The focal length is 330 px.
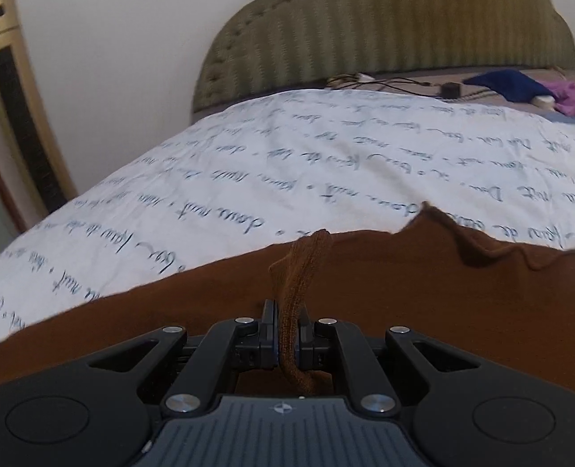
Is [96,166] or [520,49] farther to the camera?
[520,49]

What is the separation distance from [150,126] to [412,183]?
849 mm

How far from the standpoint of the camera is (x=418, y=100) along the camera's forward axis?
19.30 inches

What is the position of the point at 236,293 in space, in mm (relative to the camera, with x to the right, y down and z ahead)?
(-35, 42, 229)

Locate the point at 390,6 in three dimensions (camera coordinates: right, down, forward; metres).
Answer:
(0.342, -0.738, 0.860)

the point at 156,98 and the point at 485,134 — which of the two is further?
the point at 156,98

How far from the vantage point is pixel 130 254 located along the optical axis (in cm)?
28.3

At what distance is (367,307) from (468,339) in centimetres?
6.9

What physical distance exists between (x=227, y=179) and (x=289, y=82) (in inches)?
27.08

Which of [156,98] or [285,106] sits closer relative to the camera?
[285,106]

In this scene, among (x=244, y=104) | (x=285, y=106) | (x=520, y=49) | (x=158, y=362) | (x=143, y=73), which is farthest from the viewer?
(x=520, y=49)

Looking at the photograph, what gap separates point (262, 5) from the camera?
0.786 metres

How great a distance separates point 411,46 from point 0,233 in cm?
152.0

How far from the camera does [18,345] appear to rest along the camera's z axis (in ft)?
0.634

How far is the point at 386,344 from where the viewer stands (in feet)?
0.286

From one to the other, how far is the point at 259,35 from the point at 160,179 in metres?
0.669

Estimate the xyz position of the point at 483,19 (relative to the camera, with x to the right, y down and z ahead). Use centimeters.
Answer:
(79.0, -85.0, 95.2)

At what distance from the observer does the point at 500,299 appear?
19.0cm

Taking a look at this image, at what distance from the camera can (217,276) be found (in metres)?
0.246

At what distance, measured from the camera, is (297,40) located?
860mm

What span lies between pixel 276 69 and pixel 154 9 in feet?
1.348

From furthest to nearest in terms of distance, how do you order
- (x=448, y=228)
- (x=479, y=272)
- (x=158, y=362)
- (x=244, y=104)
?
(x=244, y=104) → (x=448, y=228) → (x=479, y=272) → (x=158, y=362)

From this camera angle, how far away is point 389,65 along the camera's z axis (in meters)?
0.975
